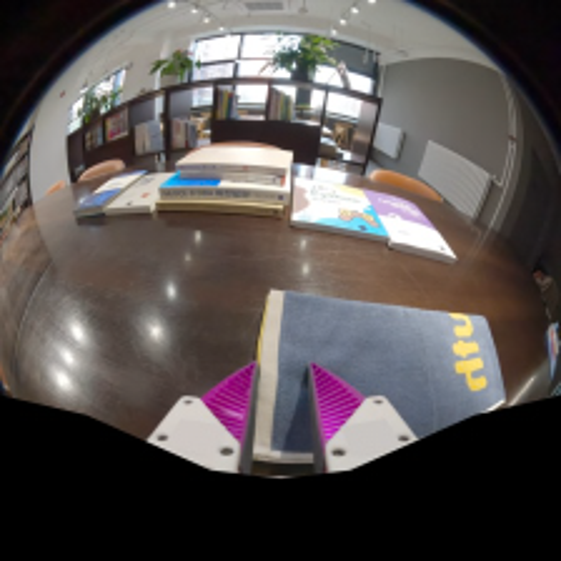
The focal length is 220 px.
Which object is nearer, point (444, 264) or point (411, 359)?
point (411, 359)

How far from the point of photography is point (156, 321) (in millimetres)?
215

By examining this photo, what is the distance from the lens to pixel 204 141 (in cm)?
148.0

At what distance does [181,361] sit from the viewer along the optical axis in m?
0.189

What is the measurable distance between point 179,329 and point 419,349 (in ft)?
0.896

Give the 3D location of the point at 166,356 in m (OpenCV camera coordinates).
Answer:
(-0.115, 0.077, 0.189)

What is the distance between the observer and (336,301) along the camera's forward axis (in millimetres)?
248

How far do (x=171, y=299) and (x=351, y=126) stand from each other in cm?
560.8

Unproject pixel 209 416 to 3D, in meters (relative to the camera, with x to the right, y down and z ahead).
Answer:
(-0.033, 0.064, 0.083)

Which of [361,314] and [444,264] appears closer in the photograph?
[361,314]

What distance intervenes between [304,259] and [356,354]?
0.160 metres

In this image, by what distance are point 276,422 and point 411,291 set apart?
26.7cm

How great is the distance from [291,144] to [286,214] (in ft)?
3.804

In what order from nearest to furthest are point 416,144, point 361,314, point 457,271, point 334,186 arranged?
point 361,314 → point 457,271 → point 334,186 → point 416,144

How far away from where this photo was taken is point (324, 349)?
8.01 inches

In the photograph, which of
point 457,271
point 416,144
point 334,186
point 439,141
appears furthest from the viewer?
point 416,144

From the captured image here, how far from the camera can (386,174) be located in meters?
0.719

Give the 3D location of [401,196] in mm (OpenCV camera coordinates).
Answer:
(402, -277, 611)

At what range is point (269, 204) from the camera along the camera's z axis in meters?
0.383

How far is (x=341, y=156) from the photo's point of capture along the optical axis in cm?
139.3

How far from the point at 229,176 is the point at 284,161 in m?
0.113

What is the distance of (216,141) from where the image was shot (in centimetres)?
125.5
